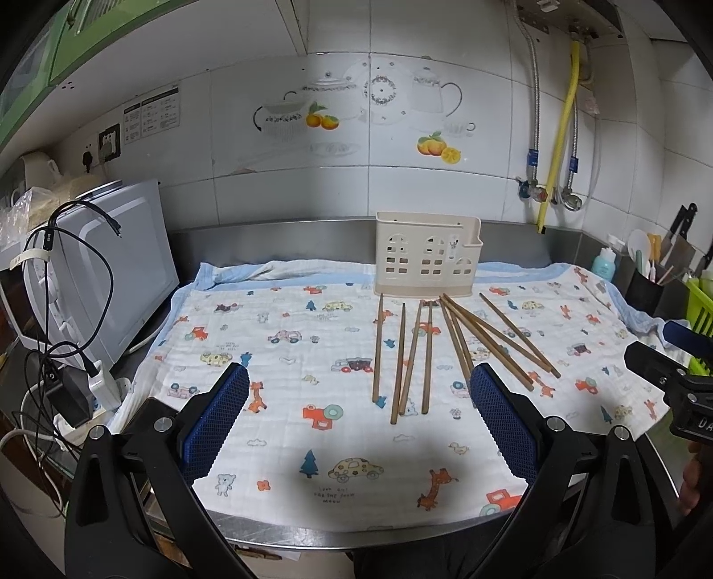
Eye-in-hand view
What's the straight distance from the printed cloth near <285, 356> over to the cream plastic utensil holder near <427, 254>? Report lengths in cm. 28.3 cm
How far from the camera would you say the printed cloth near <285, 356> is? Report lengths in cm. 36.1 cm
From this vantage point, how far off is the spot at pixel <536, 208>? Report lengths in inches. 23.1 in
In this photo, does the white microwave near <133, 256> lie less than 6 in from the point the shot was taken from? No
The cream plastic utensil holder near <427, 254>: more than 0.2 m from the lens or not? Yes
